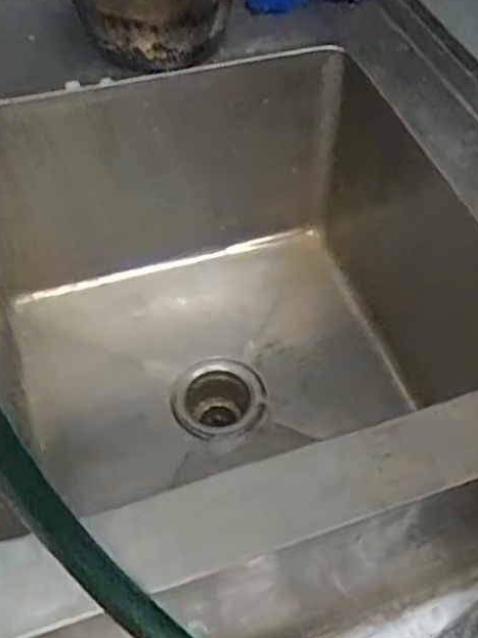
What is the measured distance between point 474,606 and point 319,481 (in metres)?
0.347

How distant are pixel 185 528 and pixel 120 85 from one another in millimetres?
493

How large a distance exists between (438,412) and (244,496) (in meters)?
0.151

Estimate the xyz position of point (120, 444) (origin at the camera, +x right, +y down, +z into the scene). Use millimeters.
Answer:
(-139, 147, 808)

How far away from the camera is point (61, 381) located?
0.850m

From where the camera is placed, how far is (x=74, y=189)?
33.05 inches

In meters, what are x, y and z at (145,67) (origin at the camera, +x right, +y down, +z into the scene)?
(-0.098, -0.266, 0.716)

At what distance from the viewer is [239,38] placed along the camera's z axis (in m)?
0.751

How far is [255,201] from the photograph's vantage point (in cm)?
96.8

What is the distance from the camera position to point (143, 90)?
2.443 ft

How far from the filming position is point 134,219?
91.5 cm

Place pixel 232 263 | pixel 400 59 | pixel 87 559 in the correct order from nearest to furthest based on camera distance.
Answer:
pixel 87 559
pixel 400 59
pixel 232 263

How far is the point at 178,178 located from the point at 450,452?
22.02 inches

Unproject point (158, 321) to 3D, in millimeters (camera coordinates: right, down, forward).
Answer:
(-107, 2, 912)

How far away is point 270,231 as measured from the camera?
1022mm

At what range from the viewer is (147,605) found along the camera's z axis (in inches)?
15.73

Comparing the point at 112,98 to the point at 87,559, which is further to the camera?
the point at 112,98

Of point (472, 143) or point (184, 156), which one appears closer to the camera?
point (472, 143)

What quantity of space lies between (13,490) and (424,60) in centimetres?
65.8

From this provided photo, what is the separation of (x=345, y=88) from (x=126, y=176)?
0.290 meters

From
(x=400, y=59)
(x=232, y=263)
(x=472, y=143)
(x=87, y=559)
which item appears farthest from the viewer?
(x=232, y=263)

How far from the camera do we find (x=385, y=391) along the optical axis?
0.872 m

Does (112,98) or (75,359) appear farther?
(75,359)
